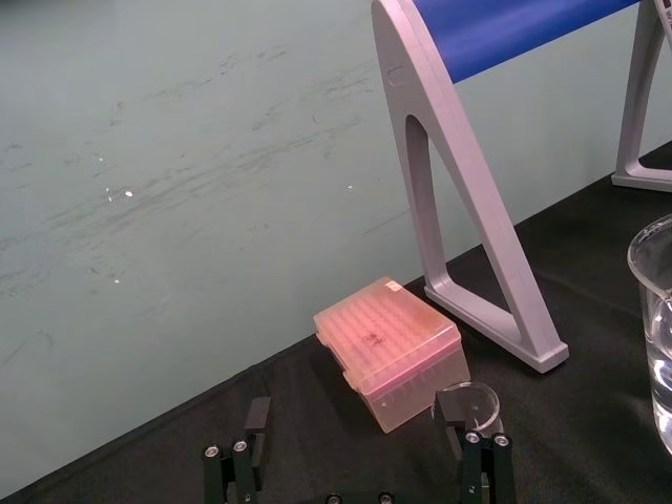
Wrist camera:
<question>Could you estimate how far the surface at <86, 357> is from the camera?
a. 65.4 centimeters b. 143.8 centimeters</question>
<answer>a</answer>
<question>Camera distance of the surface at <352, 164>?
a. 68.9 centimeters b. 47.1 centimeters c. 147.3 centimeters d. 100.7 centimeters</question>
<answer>a</answer>
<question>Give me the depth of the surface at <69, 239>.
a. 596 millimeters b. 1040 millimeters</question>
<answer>a</answer>
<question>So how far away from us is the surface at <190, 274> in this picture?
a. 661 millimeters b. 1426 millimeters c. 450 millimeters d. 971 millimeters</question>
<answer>a</answer>
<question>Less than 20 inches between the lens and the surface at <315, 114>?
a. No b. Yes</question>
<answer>a</answer>
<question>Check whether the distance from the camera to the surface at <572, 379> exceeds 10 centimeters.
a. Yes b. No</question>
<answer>a</answer>
